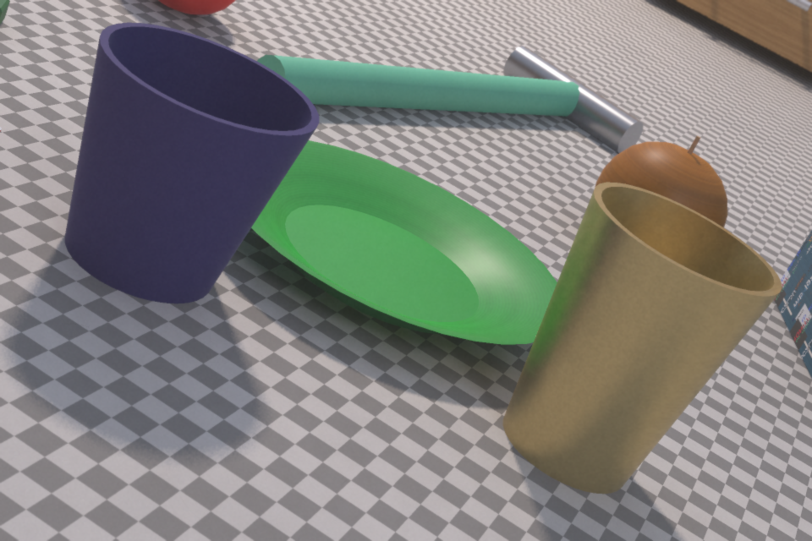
Q1. In this picture, how far from the camera is the hammer located at (463, 91) (cm)? Return JSON.
A1. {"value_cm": 81.7}

Q2. From the viewpoint of this shot, is the cup located at (178, 159) under 33 centimeters away? Return JSON.
A2. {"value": false}

Q3. Tell me the distance between the hammer located at (463, 91) and the cup located at (178, 159). Use cm. Return JSON.
A3. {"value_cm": 40.6}

Q4. What's the range from the camera to the plate located at (404, 248) (cm)? Return JSON.
A4. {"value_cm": 59.7}

Q5. how far is the spot at (650, 218) from the plate located at (404, 248) in real life
Use cm. Return JSON.
A5. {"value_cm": 13.5}

Q6. From the camera, how far is the spot at (650, 218) (cm)? Return JSON.
A6. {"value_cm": 49.9}

